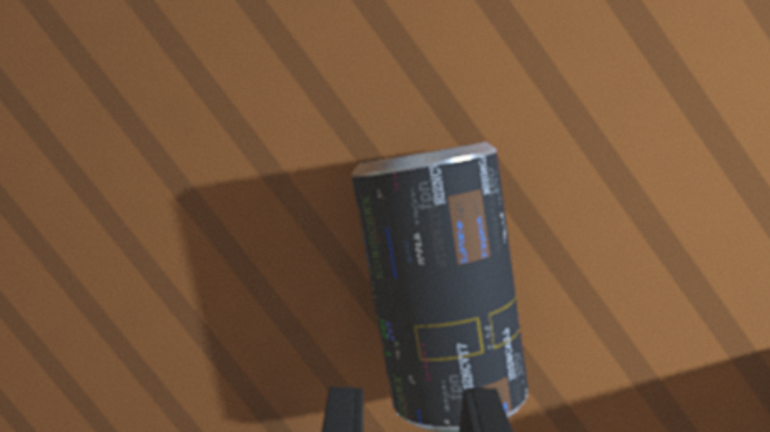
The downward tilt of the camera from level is 80°.
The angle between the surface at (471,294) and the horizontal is 23°.
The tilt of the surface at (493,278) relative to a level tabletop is 44°.
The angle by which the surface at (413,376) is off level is 32°.
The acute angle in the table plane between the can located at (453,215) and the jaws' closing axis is 80°.
